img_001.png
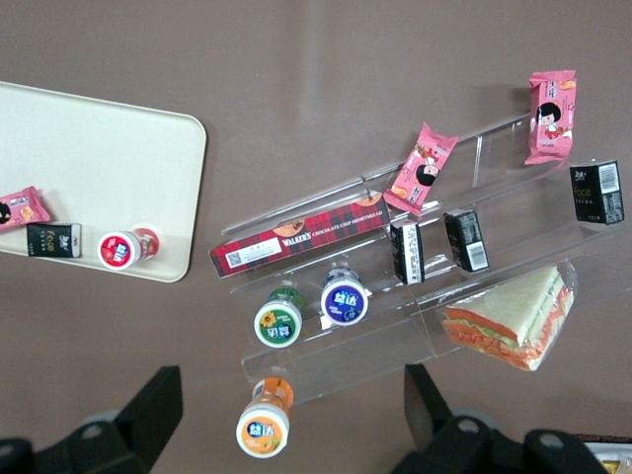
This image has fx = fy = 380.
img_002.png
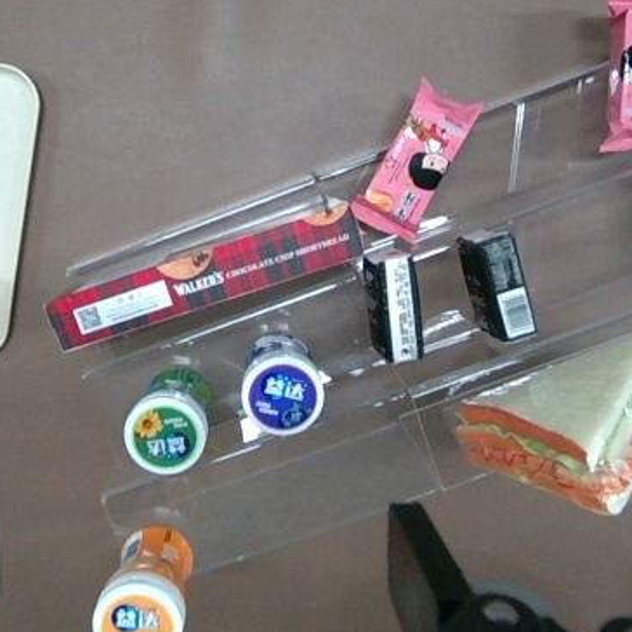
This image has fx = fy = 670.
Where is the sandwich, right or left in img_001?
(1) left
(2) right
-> (2)
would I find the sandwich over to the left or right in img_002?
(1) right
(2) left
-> (1)
